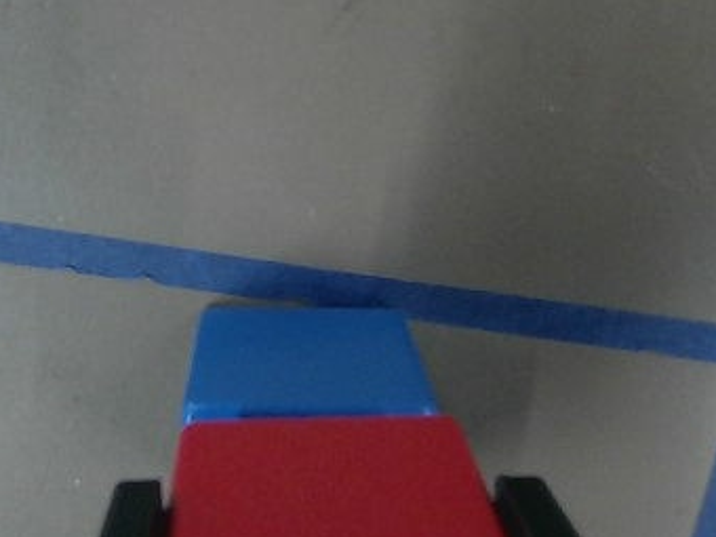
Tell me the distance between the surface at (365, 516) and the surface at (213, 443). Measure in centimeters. roughly 3.1 centimeters
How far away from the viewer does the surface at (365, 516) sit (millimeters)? roughly 146 millimeters
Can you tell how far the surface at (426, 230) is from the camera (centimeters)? roughly 23.0 centimeters
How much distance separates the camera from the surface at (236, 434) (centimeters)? roughly 16.6 centimeters
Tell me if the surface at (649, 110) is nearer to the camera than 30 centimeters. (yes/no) yes
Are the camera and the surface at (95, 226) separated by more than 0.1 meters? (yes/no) yes
